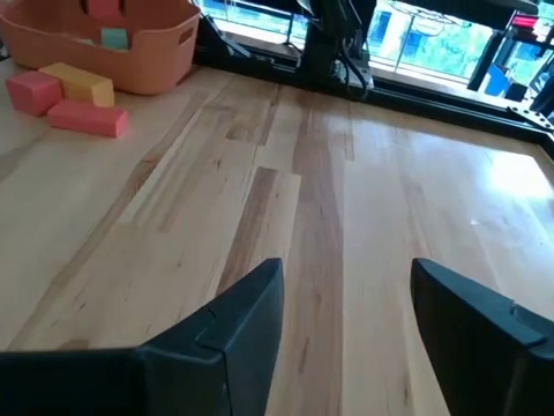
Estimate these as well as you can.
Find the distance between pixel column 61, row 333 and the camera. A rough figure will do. 9 in.
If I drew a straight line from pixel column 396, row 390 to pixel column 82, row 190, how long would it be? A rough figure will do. 11 in.
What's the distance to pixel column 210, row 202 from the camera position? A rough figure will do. 13 in.
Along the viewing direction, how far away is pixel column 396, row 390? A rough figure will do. 9 in.
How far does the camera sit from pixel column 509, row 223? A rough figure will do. 15 in.
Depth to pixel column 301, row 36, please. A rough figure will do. 22 in.
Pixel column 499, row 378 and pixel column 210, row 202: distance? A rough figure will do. 11 in.
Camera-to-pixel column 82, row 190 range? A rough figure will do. 12 in.
